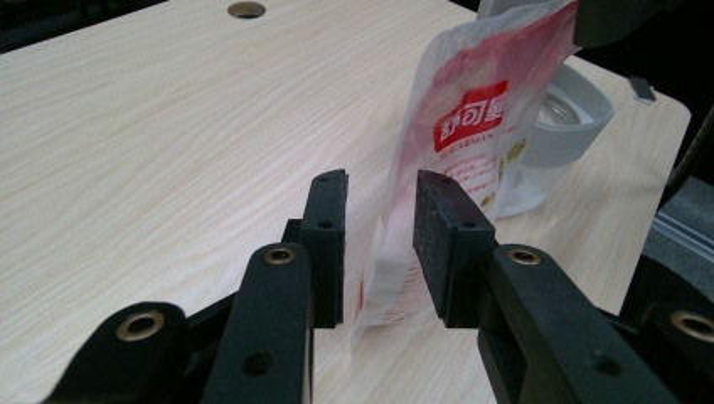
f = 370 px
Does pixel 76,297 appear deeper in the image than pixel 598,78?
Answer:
No
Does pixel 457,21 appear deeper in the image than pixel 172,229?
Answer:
Yes
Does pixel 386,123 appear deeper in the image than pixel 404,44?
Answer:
No
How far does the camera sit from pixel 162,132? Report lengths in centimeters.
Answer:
33.3cm
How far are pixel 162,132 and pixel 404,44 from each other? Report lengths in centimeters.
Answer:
30.5cm
